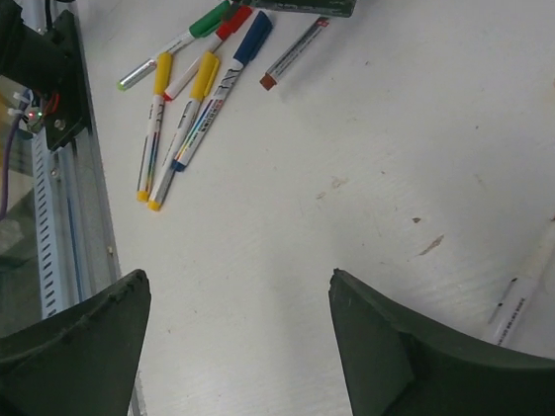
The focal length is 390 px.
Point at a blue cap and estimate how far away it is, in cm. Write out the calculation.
Pixel: (260, 28)
Opposite edges: (240, 63), (267, 16)
Span in pixels = √((267 − 240)² + (63 − 16)²) = 54 px
Real span ≈ 4.0 cm
Depth = focal length × real span ÷ span in pixels = 390 × 4.0 ÷ 54 = 28.9 cm
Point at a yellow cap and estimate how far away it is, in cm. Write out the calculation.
Pixel: (210, 62)
Opposite edges: (198, 99), (213, 54)
Span in pixels = √((213 − 198)² + (99 − 54)²) = 47 px
Real span ≈ 3.9 cm
Depth = focal length × real span ÷ span in pixels = 390 × 3.9 ÷ 47 = 32.4 cm
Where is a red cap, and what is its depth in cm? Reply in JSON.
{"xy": [230, 27], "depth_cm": 31.7}
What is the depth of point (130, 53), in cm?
40.3
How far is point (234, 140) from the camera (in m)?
0.297
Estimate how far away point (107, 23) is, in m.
0.445
